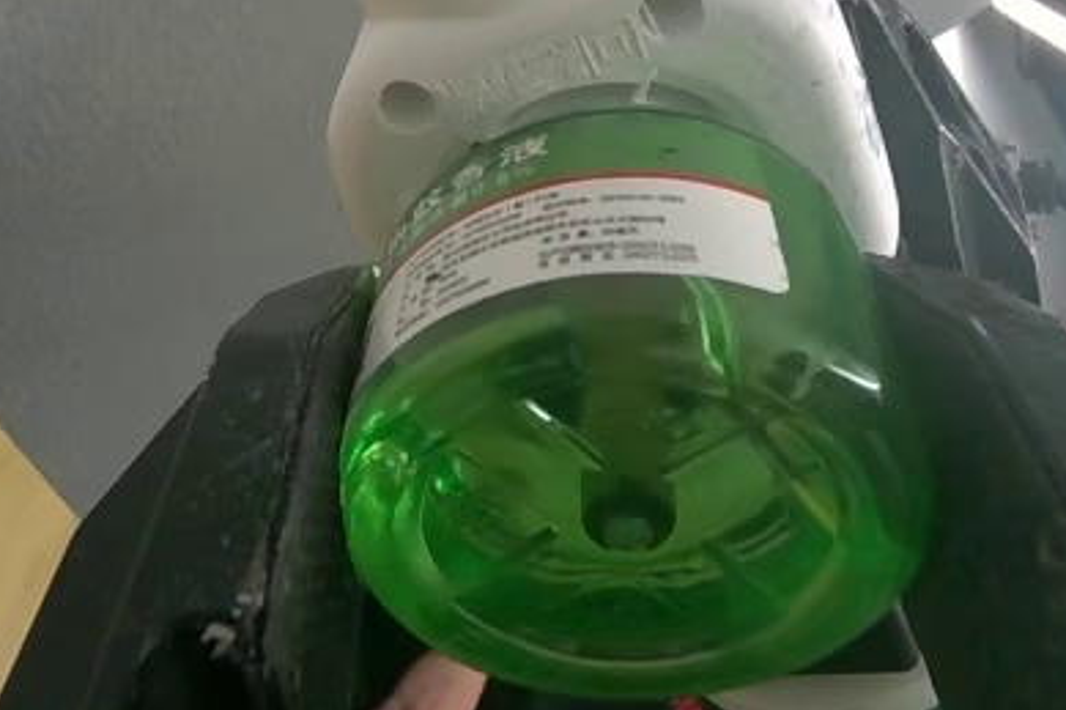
the green bottle at 623,461 measured width - 0.04 meters
the green bottle at 623,461 depth - 0.07 meters
